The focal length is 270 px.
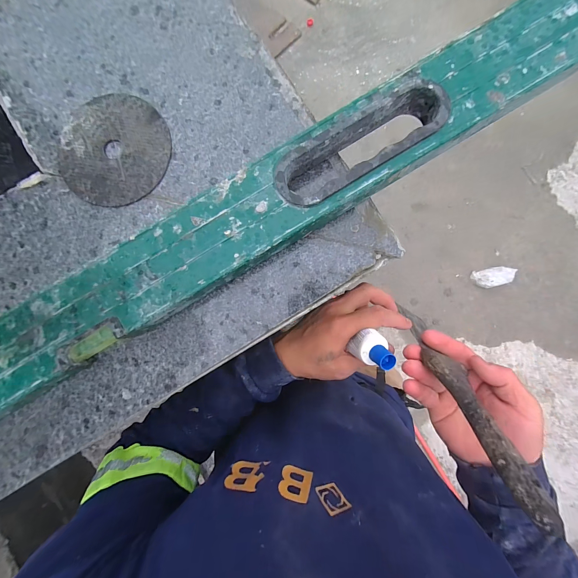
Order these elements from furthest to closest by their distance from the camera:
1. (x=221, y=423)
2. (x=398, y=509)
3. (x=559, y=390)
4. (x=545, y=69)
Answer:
1. (x=559, y=390)
2. (x=221, y=423)
3. (x=398, y=509)
4. (x=545, y=69)

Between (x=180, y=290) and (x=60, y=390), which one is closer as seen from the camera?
(x=180, y=290)

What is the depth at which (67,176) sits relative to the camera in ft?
0.705

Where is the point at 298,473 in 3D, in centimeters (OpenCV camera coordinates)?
(0.8, 14.9, 21.9)

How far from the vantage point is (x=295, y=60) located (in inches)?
54.26

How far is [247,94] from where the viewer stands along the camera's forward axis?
0.214 m

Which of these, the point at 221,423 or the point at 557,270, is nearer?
the point at 221,423

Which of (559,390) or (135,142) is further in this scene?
(559,390)

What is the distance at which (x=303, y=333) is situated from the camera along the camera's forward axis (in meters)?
0.288

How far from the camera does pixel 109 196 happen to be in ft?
0.698

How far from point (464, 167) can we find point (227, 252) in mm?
1530

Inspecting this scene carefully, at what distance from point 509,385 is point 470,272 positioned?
1.279m

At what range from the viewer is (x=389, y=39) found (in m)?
1.402

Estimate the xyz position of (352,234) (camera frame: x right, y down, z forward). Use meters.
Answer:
(0.048, -0.041, 0.204)

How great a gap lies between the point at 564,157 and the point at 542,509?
5.955 feet

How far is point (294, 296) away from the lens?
0.203 metres

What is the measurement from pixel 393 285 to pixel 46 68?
1.383 meters

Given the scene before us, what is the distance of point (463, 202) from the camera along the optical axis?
132.8 cm

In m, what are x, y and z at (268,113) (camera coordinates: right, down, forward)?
(-0.016, -0.137, 0.213)

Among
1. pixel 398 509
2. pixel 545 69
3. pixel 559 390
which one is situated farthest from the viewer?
pixel 559 390

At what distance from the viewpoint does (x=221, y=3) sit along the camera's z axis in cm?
21.9

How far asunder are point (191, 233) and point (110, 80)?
0.506 feet

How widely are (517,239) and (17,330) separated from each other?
174.7 cm
